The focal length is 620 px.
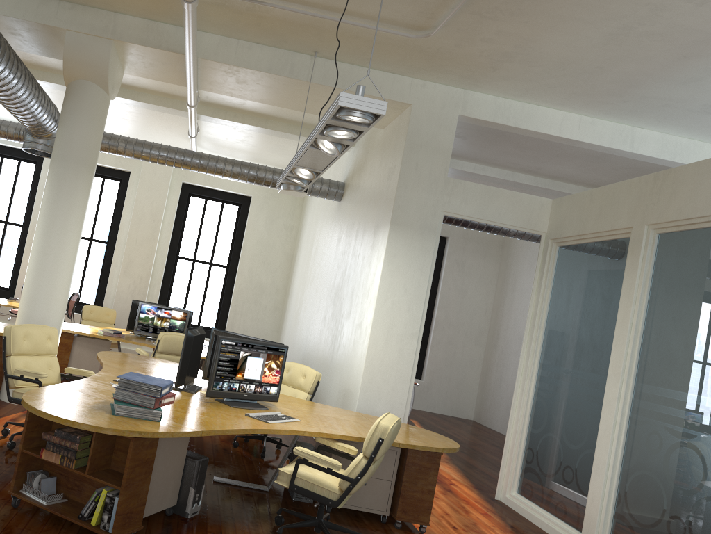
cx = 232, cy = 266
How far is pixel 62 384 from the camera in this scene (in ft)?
15.0

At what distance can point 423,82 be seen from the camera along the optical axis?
22.8 ft

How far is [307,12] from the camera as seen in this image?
5.84 m

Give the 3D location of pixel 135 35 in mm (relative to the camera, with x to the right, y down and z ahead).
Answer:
(-1064, -2545, 6768)

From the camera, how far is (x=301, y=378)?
698 centimetres

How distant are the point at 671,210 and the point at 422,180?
7.84ft

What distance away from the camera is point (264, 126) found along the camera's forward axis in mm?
9525

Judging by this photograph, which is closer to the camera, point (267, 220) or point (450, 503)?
point (450, 503)

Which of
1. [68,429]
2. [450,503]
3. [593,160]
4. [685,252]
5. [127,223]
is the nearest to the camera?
[68,429]

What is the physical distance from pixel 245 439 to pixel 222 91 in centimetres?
426

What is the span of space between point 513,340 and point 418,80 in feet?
25.7

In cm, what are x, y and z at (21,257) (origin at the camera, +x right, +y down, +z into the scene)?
(-465, -21, 1358)

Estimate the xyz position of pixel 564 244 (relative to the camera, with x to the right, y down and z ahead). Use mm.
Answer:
(3592, -244, 6655)

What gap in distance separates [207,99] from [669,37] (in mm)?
5691

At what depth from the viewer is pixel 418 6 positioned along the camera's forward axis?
542cm

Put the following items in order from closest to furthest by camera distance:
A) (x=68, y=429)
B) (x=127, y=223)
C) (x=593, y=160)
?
(x=68, y=429) → (x=593, y=160) → (x=127, y=223)

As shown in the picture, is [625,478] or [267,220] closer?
[625,478]

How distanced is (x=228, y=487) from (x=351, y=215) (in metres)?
4.72

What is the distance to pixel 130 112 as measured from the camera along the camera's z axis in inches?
423

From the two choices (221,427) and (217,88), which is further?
(217,88)

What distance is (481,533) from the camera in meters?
5.45

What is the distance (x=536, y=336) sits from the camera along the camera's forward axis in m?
6.79

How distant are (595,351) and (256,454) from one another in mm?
3522
